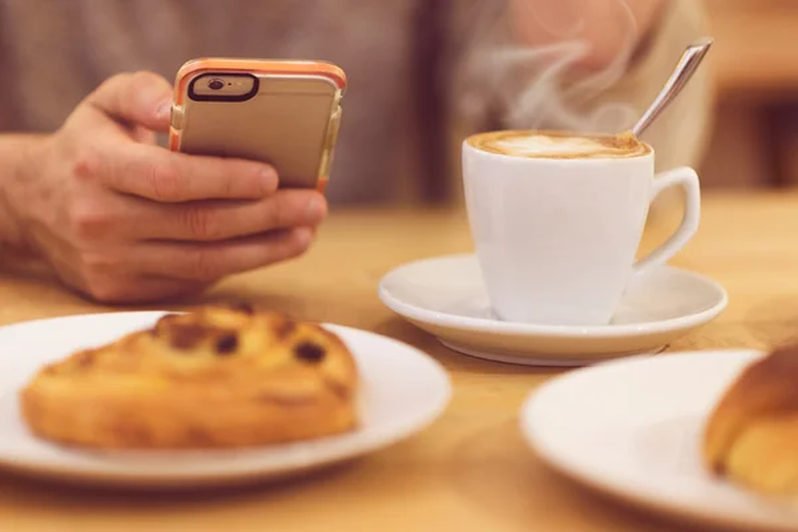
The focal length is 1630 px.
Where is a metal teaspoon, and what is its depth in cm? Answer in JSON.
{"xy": [674, 83], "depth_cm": 73.0}
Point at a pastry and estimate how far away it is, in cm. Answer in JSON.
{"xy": [198, 385], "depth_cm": 52.5}
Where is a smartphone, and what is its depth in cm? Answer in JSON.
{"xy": [261, 115], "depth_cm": 71.6}
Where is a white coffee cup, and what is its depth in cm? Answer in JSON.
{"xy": [567, 228], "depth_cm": 67.3}
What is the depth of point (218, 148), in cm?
73.4
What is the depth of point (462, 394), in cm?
62.7
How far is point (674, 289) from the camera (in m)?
0.740
